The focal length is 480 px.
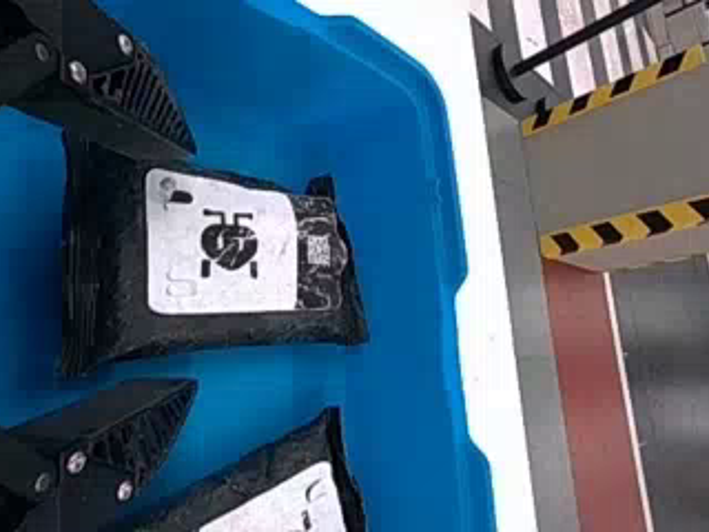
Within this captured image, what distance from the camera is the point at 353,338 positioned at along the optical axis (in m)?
0.251

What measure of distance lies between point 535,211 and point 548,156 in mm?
274

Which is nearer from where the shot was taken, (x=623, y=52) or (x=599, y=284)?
(x=599, y=284)

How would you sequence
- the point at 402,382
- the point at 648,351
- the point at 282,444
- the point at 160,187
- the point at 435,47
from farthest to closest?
the point at 648,351 → the point at 435,47 → the point at 402,382 → the point at 282,444 → the point at 160,187

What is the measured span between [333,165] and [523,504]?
1.004 feet

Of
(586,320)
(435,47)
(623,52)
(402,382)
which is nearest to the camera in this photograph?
(402,382)

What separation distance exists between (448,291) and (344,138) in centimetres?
10.8

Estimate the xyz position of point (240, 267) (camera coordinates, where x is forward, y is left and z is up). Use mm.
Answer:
(203, 48, -1)

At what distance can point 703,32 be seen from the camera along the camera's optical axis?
6.706 meters

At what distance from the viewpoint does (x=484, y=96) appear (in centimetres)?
224.4

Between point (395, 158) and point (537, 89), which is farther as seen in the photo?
point (537, 89)

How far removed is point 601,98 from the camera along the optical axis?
84.44 inches

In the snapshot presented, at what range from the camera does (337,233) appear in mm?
245

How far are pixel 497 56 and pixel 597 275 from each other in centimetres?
144.7

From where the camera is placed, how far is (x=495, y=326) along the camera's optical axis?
405 mm

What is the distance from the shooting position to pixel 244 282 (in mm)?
204

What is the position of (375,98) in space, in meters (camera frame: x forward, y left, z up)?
(0.261, -0.011, 0.091)

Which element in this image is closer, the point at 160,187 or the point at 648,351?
the point at 160,187

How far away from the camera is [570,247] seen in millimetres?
2194

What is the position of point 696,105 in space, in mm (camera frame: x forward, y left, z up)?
(1869, -1359, 638)

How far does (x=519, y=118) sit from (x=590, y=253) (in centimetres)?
78.6

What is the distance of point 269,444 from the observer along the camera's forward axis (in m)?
0.211

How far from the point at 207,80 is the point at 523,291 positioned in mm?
2025
